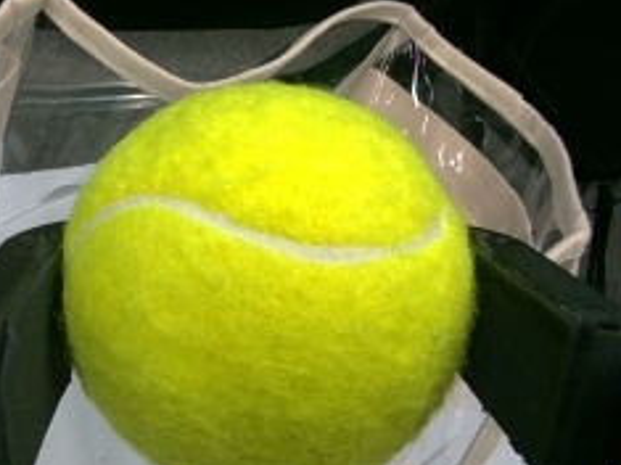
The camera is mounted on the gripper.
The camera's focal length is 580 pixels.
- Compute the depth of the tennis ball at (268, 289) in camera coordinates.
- 0.068 metres
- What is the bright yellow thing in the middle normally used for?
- It is normally hit back and forth with rackets in a game of tennis.
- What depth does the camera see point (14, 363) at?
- 0.065 metres
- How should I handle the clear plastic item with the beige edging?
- Lift it gently by its edging.
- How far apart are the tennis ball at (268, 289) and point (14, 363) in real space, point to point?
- 0.032 metres
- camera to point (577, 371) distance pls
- 0.075 metres
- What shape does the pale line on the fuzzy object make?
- It makes a gentle, wavy S-like curve.
